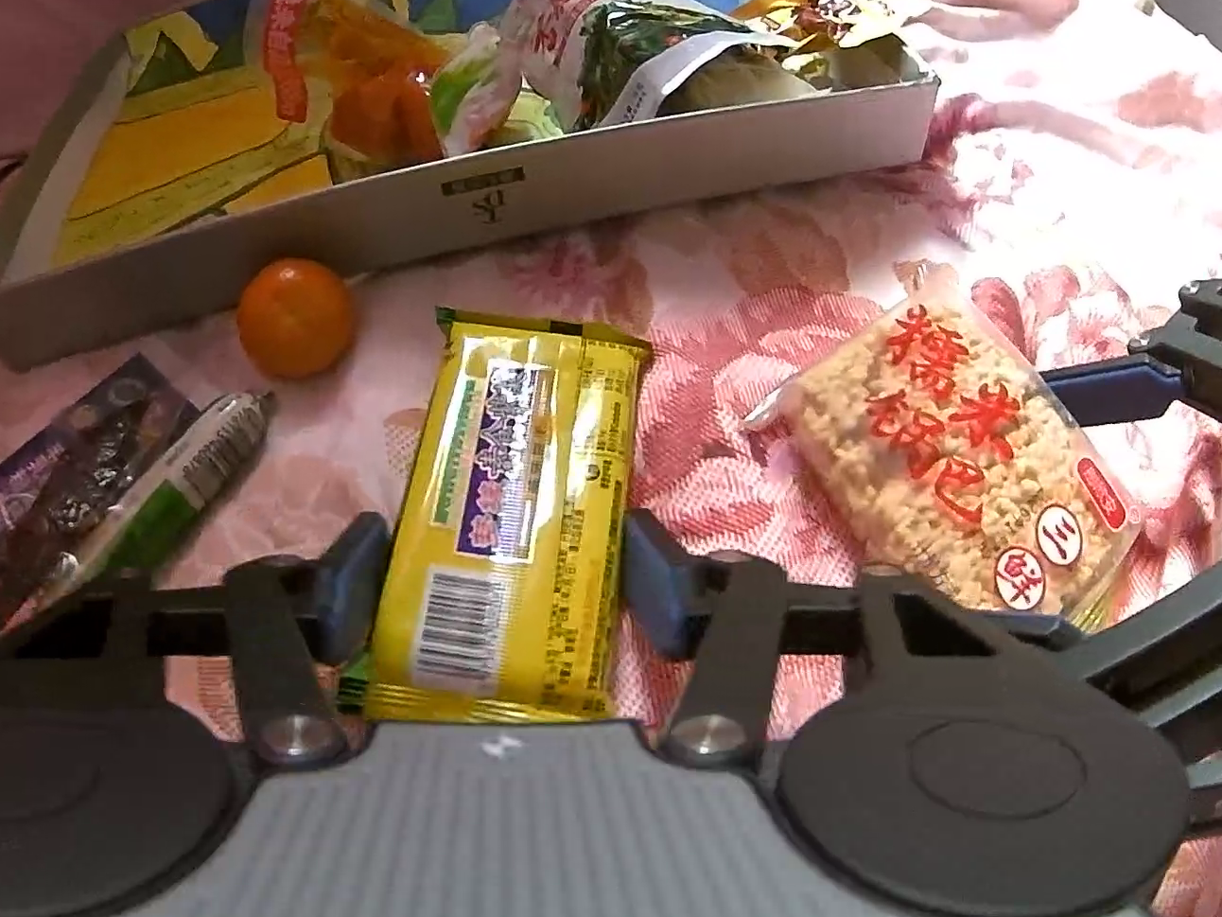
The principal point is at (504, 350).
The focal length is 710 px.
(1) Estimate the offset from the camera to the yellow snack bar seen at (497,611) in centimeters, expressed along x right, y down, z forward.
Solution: (-0.2, 4.9, 13.3)
